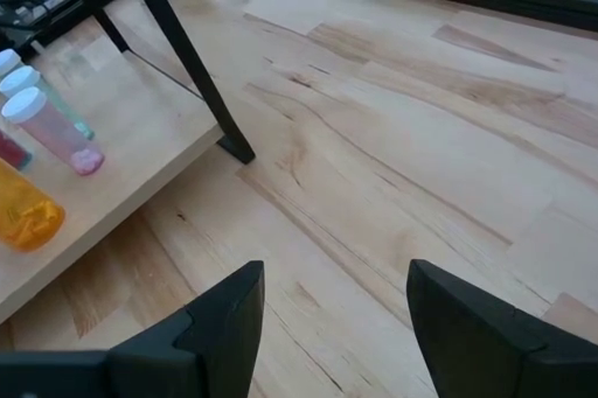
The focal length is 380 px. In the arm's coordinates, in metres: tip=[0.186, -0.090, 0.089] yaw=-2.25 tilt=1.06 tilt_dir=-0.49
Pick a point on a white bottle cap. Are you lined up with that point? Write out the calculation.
White bottle cap: pixel (23, 105)
Going straight down, the gripper lands at: (388, 372)
Gap right in the picture ≈ -0.187 m
Gap up in the picture ≈ 0.144 m
Picture right, in the arm's axes = (cos(yaw), sin(yaw)) = (cos(-2.25), sin(-2.25)) = (-0.628, -0.778)
Picture up, in the arm's axes = (-sin(yaw), cos(yaw)) = (0.778, -0.628)
Move = gap right × picture right + gap up × picture up = -0.187 × (-0.628, -0.778) + 0.144 × (0.778, -0.628) = (0.229, 0.055) m
New position = tip + move = (0.186, -0.090) + (0.229, 0.055) = (0.415, -0.035) m
Length of the move = √(0.229² + 0.055²) = 0.236 m
Lined up (within 0.02 m)? 0.236 ≥ 0.02, so no
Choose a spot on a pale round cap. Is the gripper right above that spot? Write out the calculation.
Pale round cap: pixel (23, 77)
Going straight down, the gripper lands at: (388, 372)
Gap right in the picture ≈ -0.203 m
Gap up in the picture ≈ 0.178 m
Picture right, in the arm's axes = (cos(yaw), sin(yaw)) = (cos(-2.25), sin(-2.25)) = (-0.628, -0.778)
Picture up, in the arm's axes = (-sin(yaw), cos(yaw)) = (0.778, -0.628)
Move = gap right × picture right + gap up × picture up = -0.203 × (-0.628, -0.778) + 0.178 × (0.778, -0.628) = (0.266, 0.046) m
New position = tip + move = (0.186, -0.090) + (0.266, 0.046) = (0.452, -0.044) m
Length of the move = √(0.266² + 0.046²) = 0.270 m
Lined up (within 0.02 m)? 0.270 ≥ 0.02, so no
